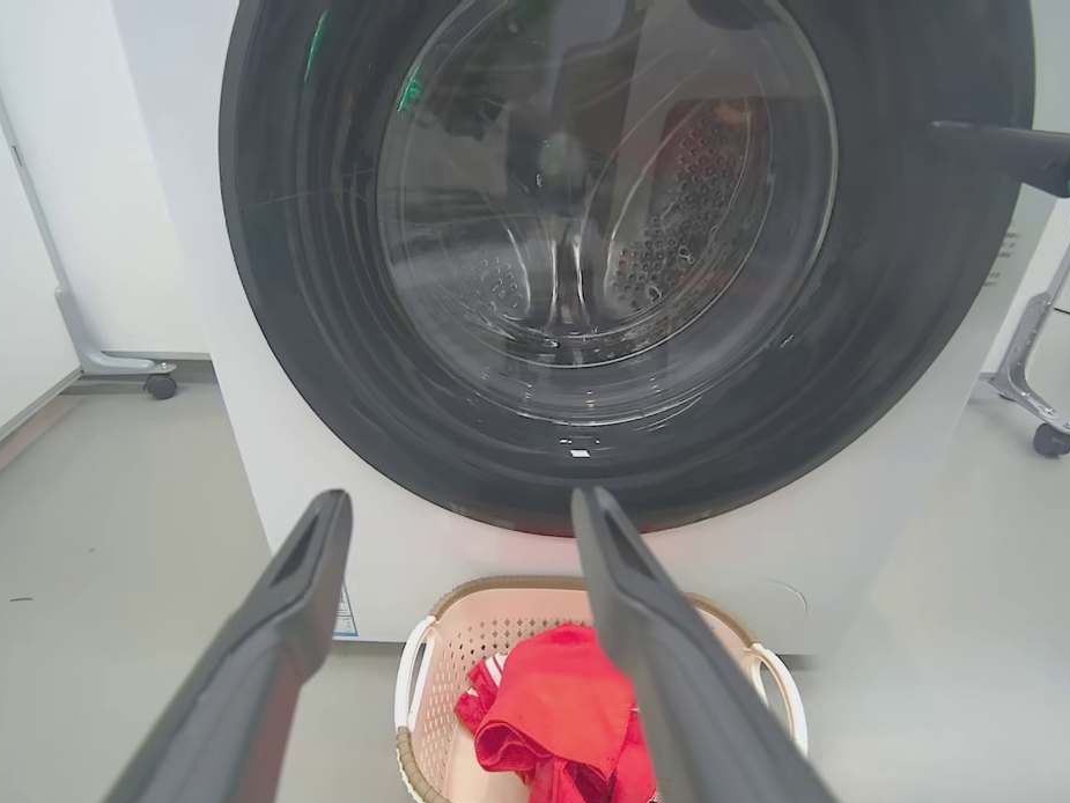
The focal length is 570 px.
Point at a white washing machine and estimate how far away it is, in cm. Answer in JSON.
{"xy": [593, 238], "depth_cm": 41.9}
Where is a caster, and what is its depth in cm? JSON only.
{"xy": [1050, 441], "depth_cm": 89.2}
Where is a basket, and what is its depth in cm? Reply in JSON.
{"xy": [495, 611], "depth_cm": 53.1}
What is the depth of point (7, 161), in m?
0.905
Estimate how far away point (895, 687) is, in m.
0.562
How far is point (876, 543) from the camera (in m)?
0.477
